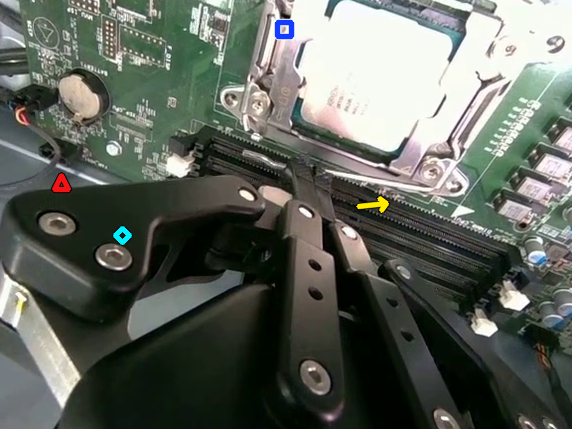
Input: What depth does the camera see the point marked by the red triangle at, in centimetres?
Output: Approximately 18.8 centimetres.
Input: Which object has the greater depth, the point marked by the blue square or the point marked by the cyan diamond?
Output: The point marked by the blue square.
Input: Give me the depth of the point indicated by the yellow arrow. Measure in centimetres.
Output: Approximately 16.4 centimetres.
